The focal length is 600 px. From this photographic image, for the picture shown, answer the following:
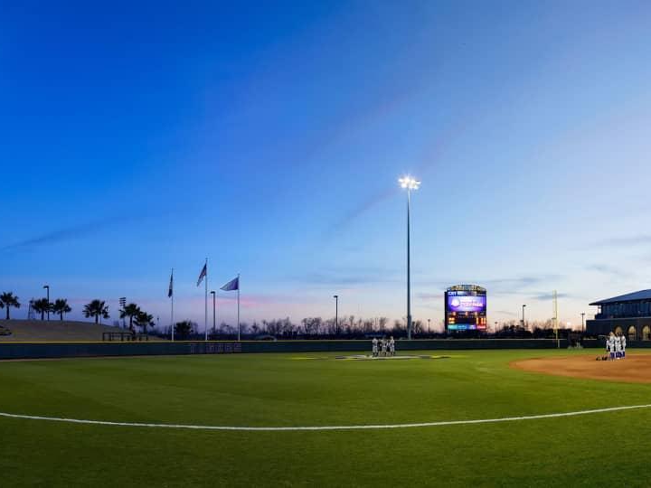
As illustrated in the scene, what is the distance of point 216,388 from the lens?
18.5 m

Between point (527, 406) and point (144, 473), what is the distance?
9.10 metres

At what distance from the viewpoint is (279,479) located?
7002mm

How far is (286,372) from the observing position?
85.5ft

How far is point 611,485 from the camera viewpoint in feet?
21.4

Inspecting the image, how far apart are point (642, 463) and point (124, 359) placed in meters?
38.2

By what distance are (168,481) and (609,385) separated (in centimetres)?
1621

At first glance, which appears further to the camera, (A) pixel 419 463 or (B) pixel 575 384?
(B) pixel 575 384

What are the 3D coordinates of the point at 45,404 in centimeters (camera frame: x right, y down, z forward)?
(-670, 385, 1452)

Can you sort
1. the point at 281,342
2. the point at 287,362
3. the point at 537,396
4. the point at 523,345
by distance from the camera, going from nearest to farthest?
the point at 537,396 → the point at 287,362 → the point at 281,342 → the point at 523,345

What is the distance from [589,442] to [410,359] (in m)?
30.6

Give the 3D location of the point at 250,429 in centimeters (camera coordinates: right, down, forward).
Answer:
(-130, 324, 1048)

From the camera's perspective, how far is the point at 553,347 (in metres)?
67.2

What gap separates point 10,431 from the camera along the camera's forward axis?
1054 centimetres

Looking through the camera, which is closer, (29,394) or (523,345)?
(29,394)

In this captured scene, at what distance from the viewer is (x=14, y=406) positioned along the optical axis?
46.8 ft

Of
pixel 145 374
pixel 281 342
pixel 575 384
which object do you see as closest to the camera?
pixel 575 384

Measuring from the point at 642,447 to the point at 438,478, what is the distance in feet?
11.7

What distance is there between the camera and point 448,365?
103 feet

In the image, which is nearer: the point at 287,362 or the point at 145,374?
the point at 145,374

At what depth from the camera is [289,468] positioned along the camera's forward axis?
7.53m

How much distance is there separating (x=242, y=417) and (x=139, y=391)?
656 centimetres

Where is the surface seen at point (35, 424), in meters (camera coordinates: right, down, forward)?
(-5.41, 3.37, 11.33)
